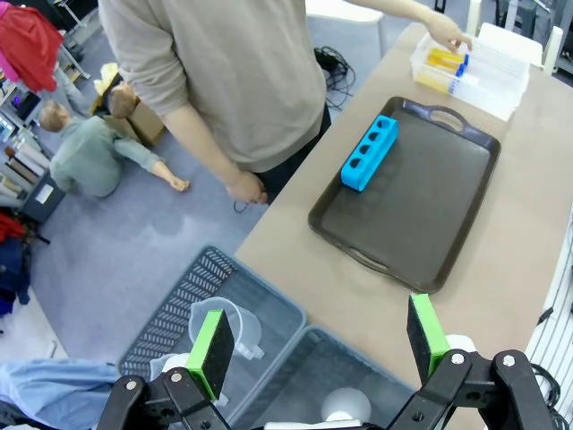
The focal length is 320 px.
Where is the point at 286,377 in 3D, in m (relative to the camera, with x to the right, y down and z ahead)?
(-0.005, 0.261, 0.498)

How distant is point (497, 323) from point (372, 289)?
0.818 ft

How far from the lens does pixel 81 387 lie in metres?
1.076

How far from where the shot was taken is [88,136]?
1.772 metres

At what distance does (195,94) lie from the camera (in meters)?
0.611

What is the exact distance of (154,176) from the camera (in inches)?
83.36

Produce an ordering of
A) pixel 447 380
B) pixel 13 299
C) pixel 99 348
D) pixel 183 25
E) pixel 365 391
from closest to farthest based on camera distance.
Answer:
pixel 447 380 → pixel 183 25 → pixel 365 391 → pixel 99 348 → pixel 13 299

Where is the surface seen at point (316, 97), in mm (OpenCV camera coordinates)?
(68, -301, 759)

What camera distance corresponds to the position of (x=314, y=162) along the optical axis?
0.716 meters

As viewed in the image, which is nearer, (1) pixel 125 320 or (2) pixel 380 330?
(2) pixel 380 330

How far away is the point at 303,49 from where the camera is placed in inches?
25.59

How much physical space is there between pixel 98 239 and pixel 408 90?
2.136 metres

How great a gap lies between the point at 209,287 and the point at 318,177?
1.057 feet

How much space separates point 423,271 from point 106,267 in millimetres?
1981

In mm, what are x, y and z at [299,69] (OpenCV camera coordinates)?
(23, -327, 657)

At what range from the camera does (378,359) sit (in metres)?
0.519

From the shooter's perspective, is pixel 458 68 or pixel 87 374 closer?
pixel 458 68

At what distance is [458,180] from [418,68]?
1.000 ft

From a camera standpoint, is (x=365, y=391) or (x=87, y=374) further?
(x=87, y=374)

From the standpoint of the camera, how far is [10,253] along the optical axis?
182.9cm

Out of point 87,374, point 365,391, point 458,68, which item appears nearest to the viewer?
point 365,391

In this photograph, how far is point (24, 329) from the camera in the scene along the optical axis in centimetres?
187.2

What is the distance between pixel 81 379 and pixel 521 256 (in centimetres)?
161.6
